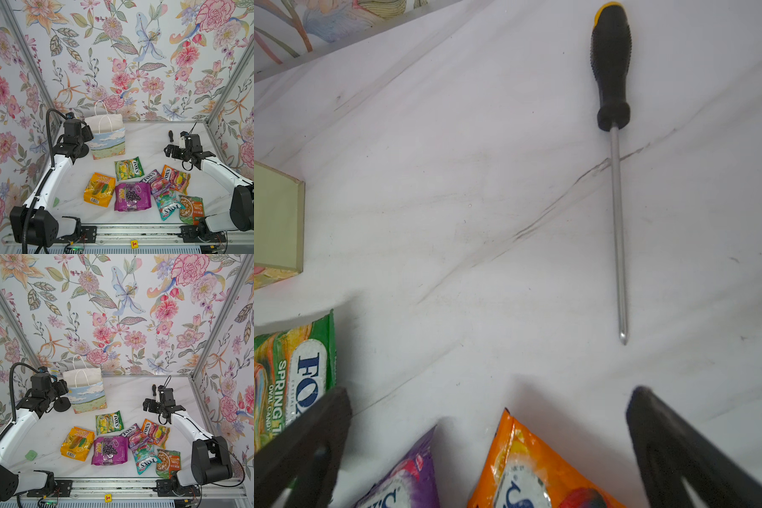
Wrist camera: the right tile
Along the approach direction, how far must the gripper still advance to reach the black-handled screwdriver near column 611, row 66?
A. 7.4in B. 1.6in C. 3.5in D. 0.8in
A.
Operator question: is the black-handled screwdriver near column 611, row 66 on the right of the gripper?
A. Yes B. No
A.
